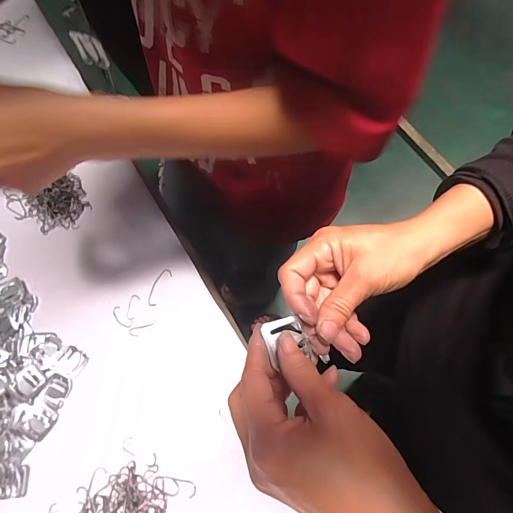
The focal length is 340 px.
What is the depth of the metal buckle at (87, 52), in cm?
32.3
